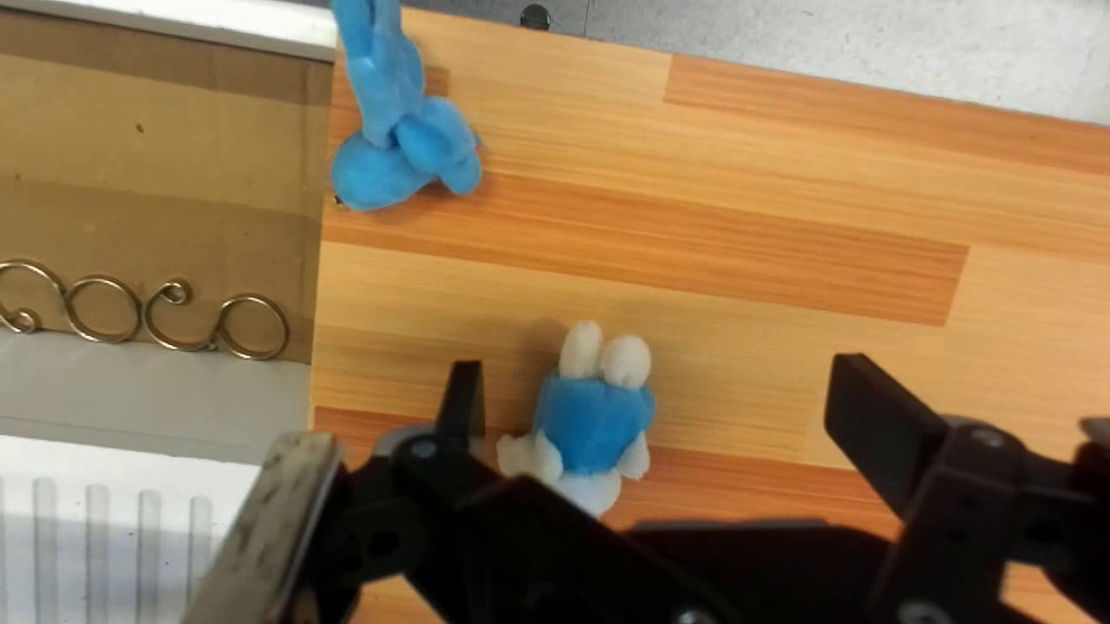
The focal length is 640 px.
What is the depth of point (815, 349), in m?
0.253
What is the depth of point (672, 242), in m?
0.240
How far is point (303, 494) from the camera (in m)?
0.099
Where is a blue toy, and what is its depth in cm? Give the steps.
Location: (584, 447)
Opposite edges: (542, 387), (648, 453)
Apparent size = √((648 - 542)² + (453 - 387)²) = 125 px
True size ≈ 4.7 cm
Depth = focal length · true size / apparent size = 640 · 4.7 / 125 = 24.1 cm
